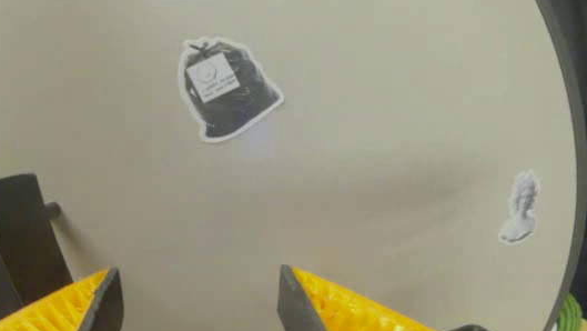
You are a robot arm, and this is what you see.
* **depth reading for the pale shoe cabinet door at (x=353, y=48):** 15 centimetres
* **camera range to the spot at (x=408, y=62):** 16 centimetres
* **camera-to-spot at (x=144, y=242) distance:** 15 centimetres
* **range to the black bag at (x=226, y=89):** 15 centimetres
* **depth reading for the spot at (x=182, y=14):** 14 centimetres
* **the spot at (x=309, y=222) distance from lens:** 16 centimetres
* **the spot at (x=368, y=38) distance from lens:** 15 centimetres
